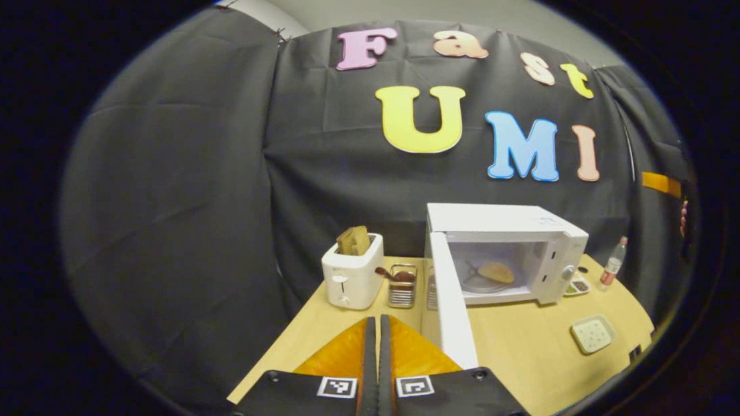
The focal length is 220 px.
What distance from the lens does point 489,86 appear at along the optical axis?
664 millimetres

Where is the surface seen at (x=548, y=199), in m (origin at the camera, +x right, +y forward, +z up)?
(0.786, 0.703, 0.060)

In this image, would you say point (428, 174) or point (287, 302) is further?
point (287, 302)

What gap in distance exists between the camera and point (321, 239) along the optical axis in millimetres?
893

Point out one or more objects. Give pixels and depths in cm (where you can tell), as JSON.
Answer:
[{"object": "small wire basket", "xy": [402, 288]}, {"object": "wooden worktop", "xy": [524, 352], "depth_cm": 28.5}, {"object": "white toaster", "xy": [350, 278], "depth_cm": 50.0}, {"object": "plate", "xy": [484, 285], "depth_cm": 55.0}, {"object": "bottle", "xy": [611, 268]}, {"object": "pale square tray", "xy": [593, 333]}]

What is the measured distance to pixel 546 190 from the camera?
697mm

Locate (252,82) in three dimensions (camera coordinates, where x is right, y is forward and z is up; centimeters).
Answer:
(-50.1, 65.7, 61.7)

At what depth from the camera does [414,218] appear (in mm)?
785

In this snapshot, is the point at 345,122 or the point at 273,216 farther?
the point at 273,216

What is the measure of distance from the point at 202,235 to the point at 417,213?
0.773m

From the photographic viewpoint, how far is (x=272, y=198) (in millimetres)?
863

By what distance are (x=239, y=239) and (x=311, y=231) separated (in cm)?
31.1

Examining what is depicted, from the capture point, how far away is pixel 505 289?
0.502 m

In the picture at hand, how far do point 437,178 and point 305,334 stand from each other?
730 mm

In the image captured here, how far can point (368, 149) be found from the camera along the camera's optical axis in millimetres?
775

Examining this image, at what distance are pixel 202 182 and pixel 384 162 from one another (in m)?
0.653

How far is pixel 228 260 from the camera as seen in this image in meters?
0.640

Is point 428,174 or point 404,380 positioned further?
point 428,174
